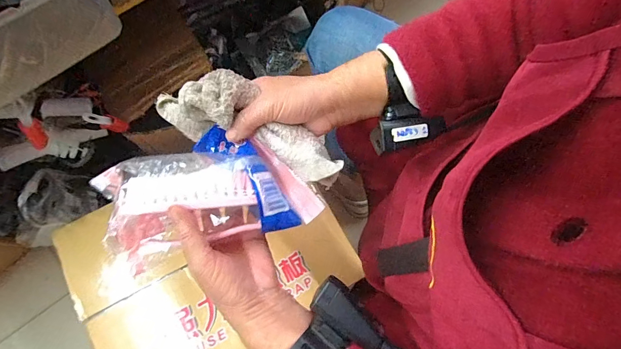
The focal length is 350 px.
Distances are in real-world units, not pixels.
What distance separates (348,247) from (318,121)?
277mm

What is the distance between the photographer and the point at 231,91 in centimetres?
32.0

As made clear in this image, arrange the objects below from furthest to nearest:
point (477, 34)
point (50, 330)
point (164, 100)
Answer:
point (50, 330), point (164, 100), point (477, 34)

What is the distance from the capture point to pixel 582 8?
23.9cm

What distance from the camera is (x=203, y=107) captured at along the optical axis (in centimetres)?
32.2

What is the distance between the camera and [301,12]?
772mm

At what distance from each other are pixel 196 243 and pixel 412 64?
0.250 meters

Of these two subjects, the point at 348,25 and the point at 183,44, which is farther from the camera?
the point at 183,44

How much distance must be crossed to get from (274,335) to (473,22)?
320 mm

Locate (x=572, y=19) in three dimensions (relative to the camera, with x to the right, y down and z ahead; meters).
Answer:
(0.184, -0.109, 0.245)

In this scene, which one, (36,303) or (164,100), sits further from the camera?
(36,303)

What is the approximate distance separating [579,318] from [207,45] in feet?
2.422

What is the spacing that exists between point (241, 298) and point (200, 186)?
10.5 centimetres

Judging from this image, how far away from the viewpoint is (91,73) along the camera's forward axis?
555 mm

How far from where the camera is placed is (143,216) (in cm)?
30.6

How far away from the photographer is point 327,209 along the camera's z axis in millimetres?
580

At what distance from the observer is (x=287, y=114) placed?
0.338 metres

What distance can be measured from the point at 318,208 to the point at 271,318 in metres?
0.108

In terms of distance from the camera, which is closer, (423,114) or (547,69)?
(547,69)

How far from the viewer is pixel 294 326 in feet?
0.999

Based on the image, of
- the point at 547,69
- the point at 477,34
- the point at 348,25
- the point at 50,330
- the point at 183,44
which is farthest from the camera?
the point at 50,330

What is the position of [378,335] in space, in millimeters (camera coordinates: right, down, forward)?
(59, 140, 304)

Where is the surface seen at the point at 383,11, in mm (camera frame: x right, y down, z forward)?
(219, -492, 1055)
